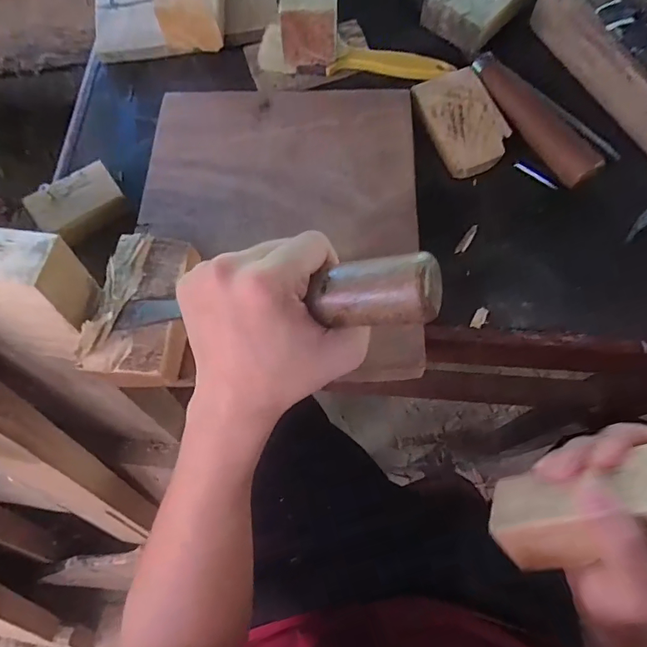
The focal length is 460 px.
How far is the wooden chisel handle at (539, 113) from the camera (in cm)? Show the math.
Edge pixels: (483, 53), (589, 178)
Actual span ≈ 13.8 cm
Span in pixels = sqrt((589 - 483)^2 + (178 - 53)^2) = 164 px
Depth = focal length * actual span / span in pixels = 460 * 13.8 / 164 = 38.7 cm
